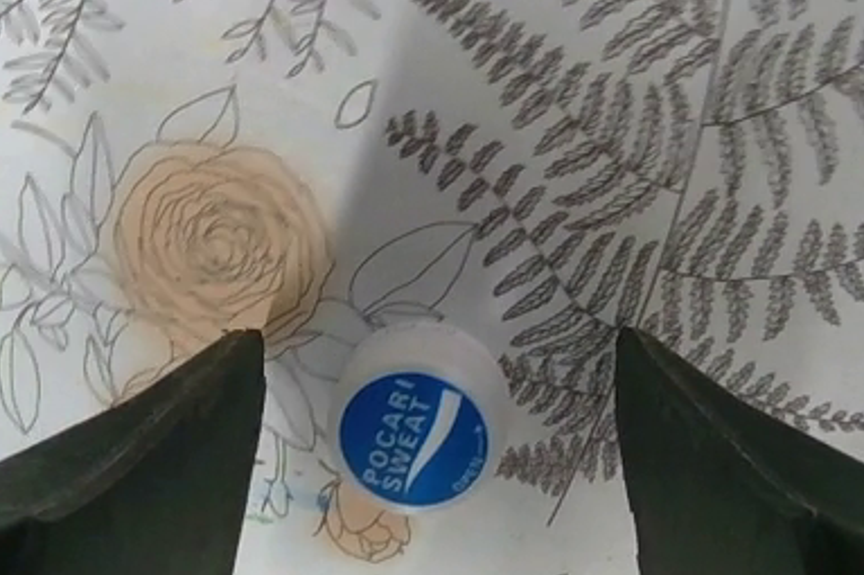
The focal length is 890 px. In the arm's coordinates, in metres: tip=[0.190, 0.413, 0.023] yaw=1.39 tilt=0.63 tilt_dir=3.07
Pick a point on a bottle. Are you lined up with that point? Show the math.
Bottle: pixel (422, 395)
Where the gripper would land, going straight down: (437, 351)
Offset right in the image ≈ -0.001 m
Offset up in the image ≈ -0.003 m
Image right, in the arm's axes = (cos(yaw), sin(yaw)) = (cos(1.39), sin(1.39)) = (0.180, 0.984)
Image up, in the arm's axes = (-sin(yaw), cos(yaw)) = (-0.984, 0.180)
Move = offset right × image right + offset up × image up = -0.001 × (0.180, 0.984) + (-0.003) × (-0.984, 0.180) = (0.003, -0.002) m
New position = tip + move = (0.190, 0.413) + (0.003, -0.002) = (0.193, 0.411) m
Distance to move = √(0.003² + (-0.002)²) = 0.004 m
Lined up (within 0.02 m)? 0.004 < 0.02, so yes
